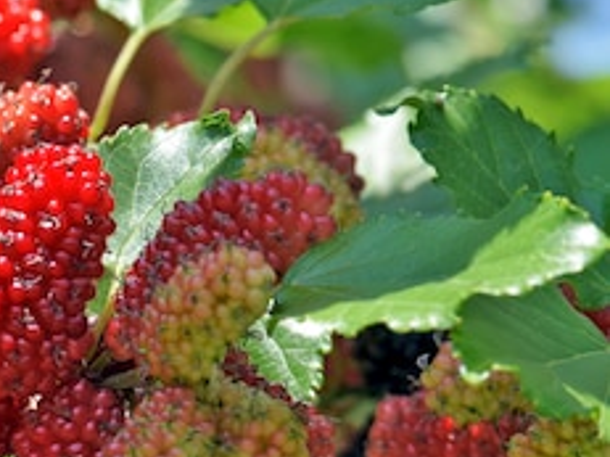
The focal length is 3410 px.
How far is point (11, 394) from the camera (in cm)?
34.2
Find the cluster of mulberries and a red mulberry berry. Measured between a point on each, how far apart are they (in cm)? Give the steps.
Cluster of mulberries: at (48, 286), depth ≈ 33.7 cm
Red mulberry berry: at (35, 270), depth ≈ 33.7 cm
Difference across the image ≈ 0.2 cm
Depth difference = 33.7 - 33.7 = 0.0 cm
Total distance = √(difference across the image² + depth difference²) = √(0.2² + 0.0²) = 0.2 cm
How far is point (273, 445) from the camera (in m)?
0.332
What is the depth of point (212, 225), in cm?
33.9
